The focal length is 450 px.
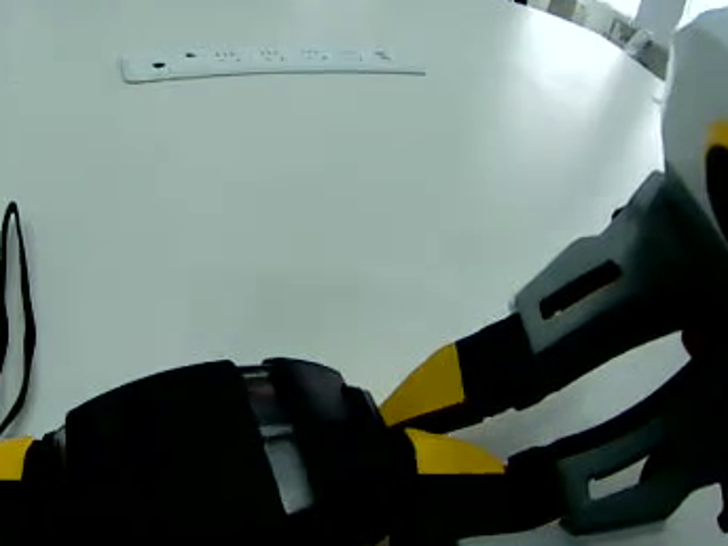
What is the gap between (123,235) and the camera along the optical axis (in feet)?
0.614

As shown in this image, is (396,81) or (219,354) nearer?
(219,354)

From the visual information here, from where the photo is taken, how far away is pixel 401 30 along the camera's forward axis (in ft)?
1.745

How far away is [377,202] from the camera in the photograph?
0.848 feet

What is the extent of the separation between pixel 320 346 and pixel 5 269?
144 millimetres

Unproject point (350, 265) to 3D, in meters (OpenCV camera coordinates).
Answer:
(-0.007, -0.004, 0.219)

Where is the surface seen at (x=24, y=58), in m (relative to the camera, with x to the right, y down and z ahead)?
(-0.285, -0.191, 0.274)

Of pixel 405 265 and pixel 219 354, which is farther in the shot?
pixel 405 265

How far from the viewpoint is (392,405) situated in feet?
0.482

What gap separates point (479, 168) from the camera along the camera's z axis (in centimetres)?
32.4

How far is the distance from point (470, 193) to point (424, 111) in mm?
109

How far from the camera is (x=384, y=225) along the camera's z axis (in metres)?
0.247

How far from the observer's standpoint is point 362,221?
0.244 meters

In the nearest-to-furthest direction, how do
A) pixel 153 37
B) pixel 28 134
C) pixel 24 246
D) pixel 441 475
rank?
pixel 441 475 → pixel 24 246 → pixel 28 134 → pixel 153 37

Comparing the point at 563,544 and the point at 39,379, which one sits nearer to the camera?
the point at 563,544

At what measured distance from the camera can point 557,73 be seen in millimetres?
653

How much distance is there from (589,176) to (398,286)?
287 millimetres

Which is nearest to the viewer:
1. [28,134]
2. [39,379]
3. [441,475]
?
[441,475]

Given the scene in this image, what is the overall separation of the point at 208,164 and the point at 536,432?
22.4cm

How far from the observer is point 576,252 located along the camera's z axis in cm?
13.0

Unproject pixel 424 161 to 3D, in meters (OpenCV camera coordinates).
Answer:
(0.044, -0.076, 0.306)

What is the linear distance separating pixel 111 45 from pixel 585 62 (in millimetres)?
941

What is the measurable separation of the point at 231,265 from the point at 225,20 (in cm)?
35.3
